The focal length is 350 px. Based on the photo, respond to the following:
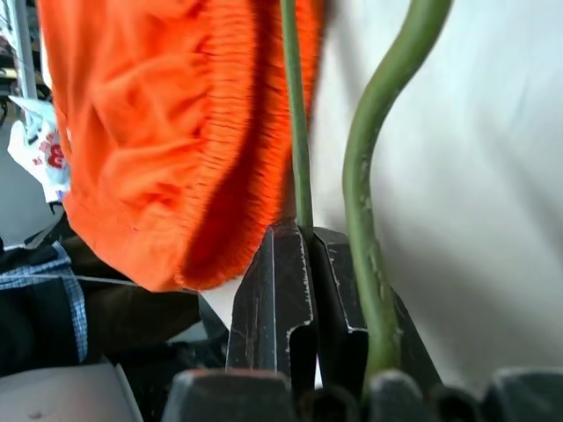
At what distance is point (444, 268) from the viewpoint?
0.085 meters

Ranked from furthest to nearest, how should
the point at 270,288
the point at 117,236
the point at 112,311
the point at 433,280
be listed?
the point at 112,311, the point at 117,236, the point at 433,280, the point at 270,288

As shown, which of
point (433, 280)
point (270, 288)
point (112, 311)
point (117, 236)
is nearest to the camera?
point (270, 288)

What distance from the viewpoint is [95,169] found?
25.2 cm

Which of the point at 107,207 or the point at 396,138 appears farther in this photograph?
the point at 107,207

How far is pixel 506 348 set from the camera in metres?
0.079

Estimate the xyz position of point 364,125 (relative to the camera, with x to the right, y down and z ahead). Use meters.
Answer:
(0.014, -0.014, 0.056)

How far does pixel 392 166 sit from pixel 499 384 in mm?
57

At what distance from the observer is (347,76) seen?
0.096 metres

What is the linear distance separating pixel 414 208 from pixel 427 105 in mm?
25

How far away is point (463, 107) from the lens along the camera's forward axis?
78 millimetres

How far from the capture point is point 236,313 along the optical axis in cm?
6.8

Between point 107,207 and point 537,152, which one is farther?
point 107,207

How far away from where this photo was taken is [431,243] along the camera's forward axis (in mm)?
87

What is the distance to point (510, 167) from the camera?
72mm

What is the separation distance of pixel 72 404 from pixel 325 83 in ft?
0.982

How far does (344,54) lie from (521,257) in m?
0.066

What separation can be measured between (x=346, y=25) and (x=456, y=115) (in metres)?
0.039

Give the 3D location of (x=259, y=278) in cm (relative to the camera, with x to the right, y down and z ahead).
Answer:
(-0.3, 1.3, 6.7)

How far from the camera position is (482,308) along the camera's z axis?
80 millimetres

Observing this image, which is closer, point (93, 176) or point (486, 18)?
point (486, 18)

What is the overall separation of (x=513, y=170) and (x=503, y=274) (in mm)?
23

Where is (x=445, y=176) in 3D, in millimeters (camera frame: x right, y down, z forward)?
(40, -8, 82)
